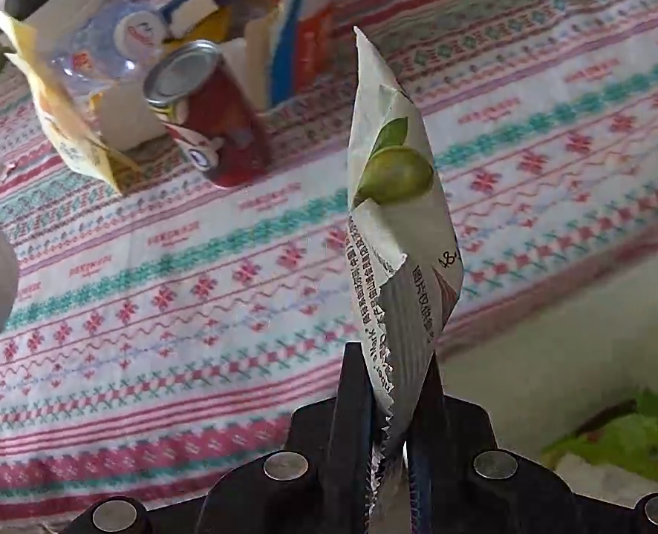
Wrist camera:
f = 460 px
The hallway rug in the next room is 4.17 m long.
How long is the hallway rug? 4.17 m
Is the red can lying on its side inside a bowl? No, it isn't.
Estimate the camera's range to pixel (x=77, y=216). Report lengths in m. approx. 0.374 metres
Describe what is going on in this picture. A black two-fingered gripper is holding up a pale packet with printed text and a green fruit picture on it. Behind it is a table covered with a white cloth patterned in red and green bands. A red can, a clear plastic bottle and some colourful packaging are grouped at the upper left.
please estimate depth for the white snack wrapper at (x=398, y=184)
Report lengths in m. approx. 0.097 metres
